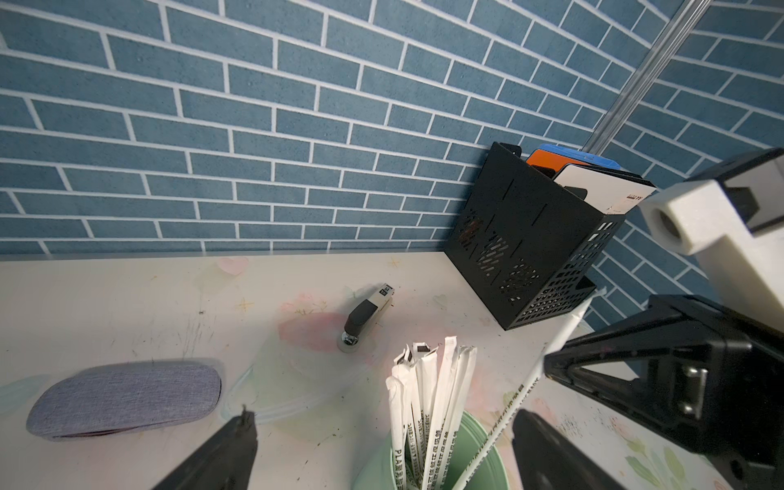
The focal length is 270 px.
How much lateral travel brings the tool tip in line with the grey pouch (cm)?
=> 28.3 centimeters left
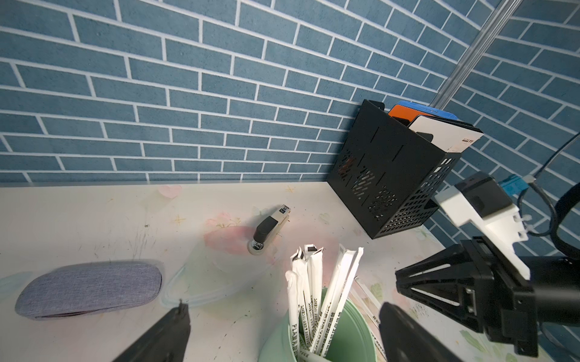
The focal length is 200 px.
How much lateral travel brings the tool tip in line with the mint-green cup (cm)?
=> 8.1 centimeters right
